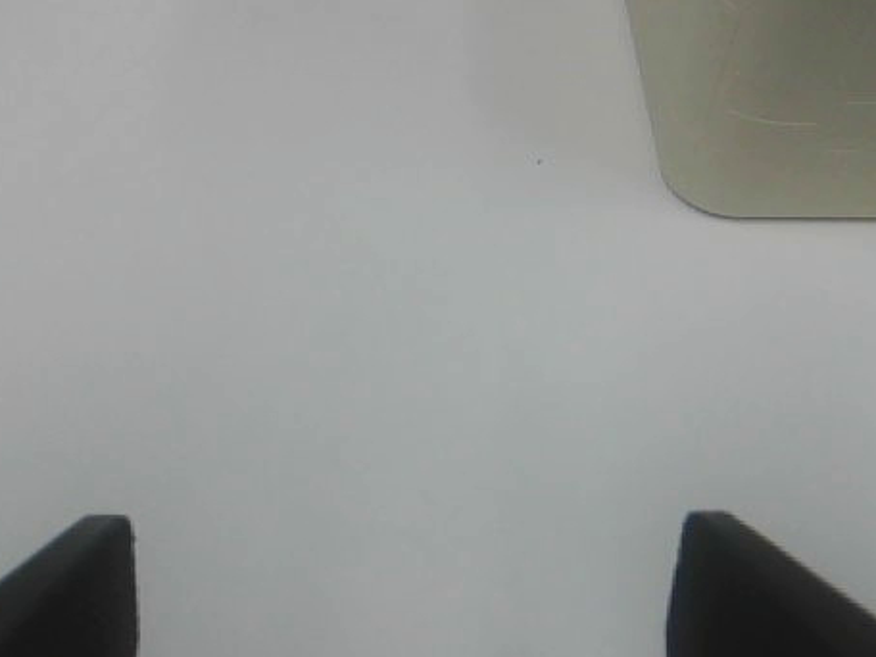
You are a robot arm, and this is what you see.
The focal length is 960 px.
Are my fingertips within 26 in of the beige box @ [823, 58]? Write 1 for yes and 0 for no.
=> 1
